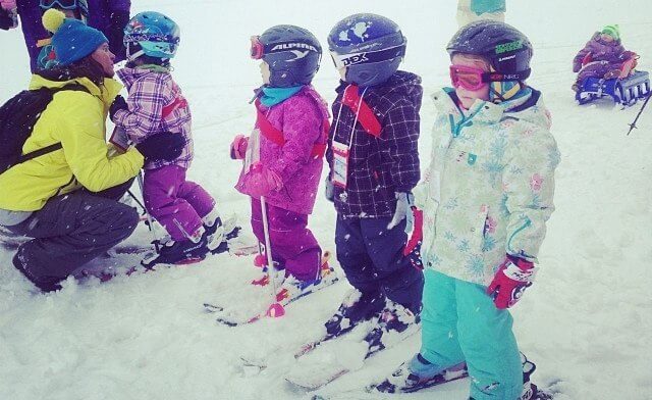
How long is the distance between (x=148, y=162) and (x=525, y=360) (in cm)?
329

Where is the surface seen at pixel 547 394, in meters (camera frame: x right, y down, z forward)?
(1.25, 1.10, 2.83)

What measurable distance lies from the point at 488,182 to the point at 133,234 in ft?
12.8

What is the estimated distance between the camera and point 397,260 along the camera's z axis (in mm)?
3320

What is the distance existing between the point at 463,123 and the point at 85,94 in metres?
2.91

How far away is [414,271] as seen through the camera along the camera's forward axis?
3.44 metres

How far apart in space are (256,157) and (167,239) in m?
1.66

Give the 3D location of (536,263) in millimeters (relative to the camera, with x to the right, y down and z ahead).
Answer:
(955, 289, 2275)

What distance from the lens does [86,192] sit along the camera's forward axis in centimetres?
418

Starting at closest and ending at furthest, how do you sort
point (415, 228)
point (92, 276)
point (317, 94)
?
1. point (415, 228)
2. point (317, 94)
3. point (92, 276)

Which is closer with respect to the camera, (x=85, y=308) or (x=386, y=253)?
(x=386, y=253)

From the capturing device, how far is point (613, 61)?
8.66 m

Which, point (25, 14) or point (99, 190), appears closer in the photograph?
point (99, 190)

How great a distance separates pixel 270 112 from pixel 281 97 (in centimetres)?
16

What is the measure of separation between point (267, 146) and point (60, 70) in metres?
1.80

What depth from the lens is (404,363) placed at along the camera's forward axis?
10.1 ft

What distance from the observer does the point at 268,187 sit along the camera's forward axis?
11.3ft

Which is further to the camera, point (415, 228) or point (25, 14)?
point (25, 14)

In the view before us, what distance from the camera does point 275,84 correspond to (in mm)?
3516

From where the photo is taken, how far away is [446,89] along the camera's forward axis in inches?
103

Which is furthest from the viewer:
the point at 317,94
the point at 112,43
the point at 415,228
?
the point at 112,43

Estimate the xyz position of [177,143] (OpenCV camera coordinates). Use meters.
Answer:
(-1.25, -0.48, 4.23)

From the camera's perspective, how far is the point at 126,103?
4211 millimetres
